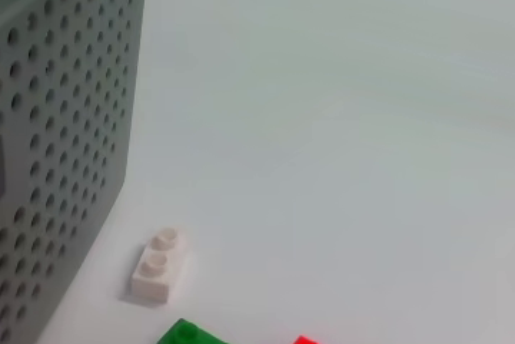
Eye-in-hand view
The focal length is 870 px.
Question: How long would the white block be if I held it up to a ruler, in cm? Digits only.
Answer: 3.2

Question: Can I get the width of the white block, in cm? Digits only.
Answer: 1.6

Question: Which is nearer to us in this shot, the grey basket or the white block?
Answer: grey basket

Question: Estimate how far the white block at pixel (158, 273) lies from the grey basket at pixel (17, 89) in the physical scene. Use cm. Digits only.
Answer: 13.2

